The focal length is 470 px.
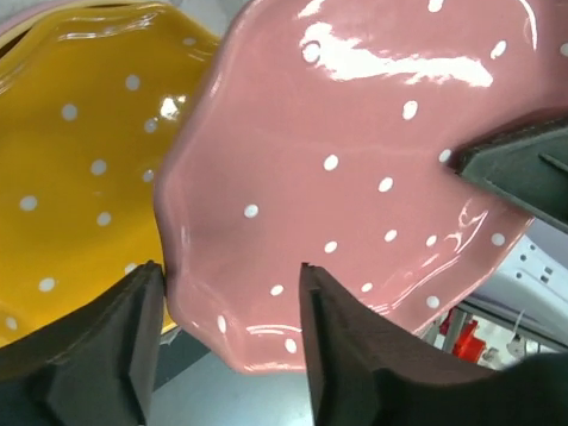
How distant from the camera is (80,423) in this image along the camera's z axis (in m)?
0.07

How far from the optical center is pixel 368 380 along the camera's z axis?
0.216 ft

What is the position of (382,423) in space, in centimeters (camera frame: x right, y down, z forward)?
(1.3, 2.7, 6.1)

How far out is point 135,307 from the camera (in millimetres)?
109

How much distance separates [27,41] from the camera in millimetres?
176

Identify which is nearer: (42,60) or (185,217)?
(185,217)

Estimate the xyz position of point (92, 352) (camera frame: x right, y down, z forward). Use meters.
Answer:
(-0.033, 0.024, 0.079)

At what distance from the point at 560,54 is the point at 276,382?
47.7cm

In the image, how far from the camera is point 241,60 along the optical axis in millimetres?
133

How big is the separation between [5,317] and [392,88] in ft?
0.67

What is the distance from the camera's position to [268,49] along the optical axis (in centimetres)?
13.6

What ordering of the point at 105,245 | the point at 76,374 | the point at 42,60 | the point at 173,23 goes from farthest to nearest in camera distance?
the point at 105,245
the point at 173,23
the point at 42,60
the point at 76,374

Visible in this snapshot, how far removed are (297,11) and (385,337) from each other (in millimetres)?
95

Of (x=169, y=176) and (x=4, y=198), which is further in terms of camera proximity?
(x=4, y=198)

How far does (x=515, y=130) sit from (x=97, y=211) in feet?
0.67

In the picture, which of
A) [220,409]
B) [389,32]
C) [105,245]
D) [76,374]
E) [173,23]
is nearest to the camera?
[76,374]

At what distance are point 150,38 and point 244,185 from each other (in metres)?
0.12

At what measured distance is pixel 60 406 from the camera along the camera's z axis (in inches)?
2.57

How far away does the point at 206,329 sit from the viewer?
169 mm

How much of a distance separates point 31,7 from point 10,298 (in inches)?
5.48

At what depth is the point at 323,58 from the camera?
0.487ft

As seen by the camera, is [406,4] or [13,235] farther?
[13,235]

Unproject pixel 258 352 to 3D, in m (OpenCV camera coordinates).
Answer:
(-0.011, 0.059, 0.195)
